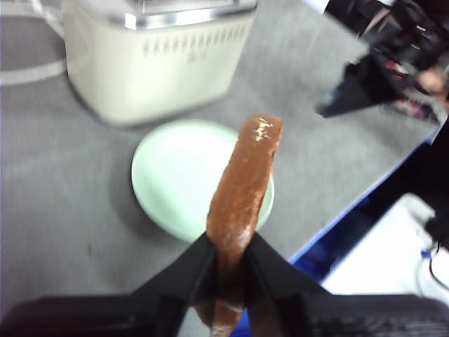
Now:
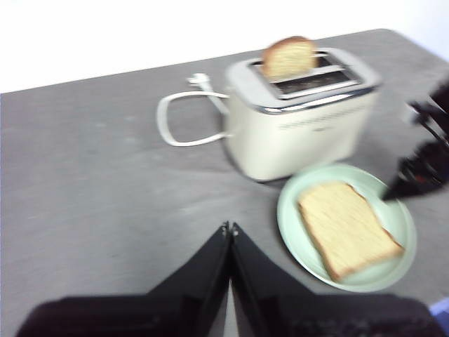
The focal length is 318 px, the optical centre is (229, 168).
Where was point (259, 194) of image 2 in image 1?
[120, 142]
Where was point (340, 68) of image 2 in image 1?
out of view
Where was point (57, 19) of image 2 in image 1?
out of view
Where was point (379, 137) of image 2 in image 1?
[251, 76]
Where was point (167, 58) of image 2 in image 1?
out of view
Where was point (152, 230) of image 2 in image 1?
out of view
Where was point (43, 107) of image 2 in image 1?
out of view
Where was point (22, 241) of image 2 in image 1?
out of view
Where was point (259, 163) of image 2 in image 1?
[116, 101]
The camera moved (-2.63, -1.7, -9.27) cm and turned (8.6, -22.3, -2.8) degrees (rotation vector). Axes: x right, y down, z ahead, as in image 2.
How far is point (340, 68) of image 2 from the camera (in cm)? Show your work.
Match in image 1: out of view, so can't triangulate
Depth ≈ 55.9 cm
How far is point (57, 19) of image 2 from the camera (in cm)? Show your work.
Match in image 1: out of view, so can't triangulate
Depth ≈ 70.1 cm
